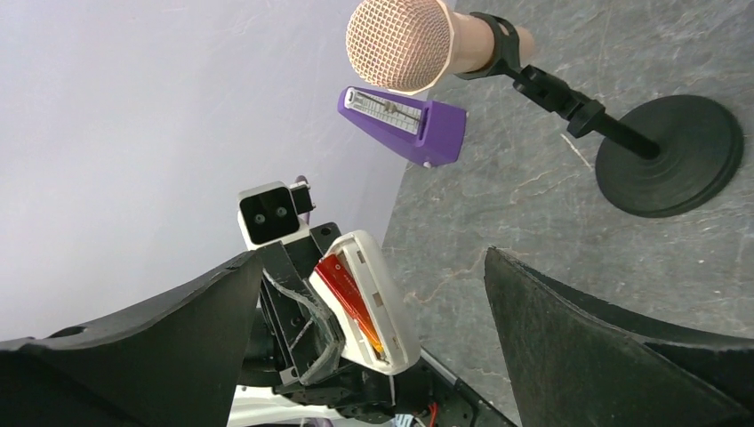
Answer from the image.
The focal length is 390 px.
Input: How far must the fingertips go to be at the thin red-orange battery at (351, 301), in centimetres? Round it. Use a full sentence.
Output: The Euclidean distance from the gripper fingertips to the thin red-orange battery at (351, 301) is 2 cm.
